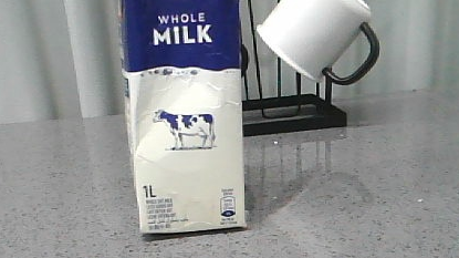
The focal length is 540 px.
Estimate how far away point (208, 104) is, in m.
0.34
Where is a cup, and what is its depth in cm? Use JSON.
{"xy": [321, 16], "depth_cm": 53.6}
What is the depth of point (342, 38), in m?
0.55
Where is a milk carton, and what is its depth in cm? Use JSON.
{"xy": [180, 32], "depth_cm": 32.6}
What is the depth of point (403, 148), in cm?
51.8
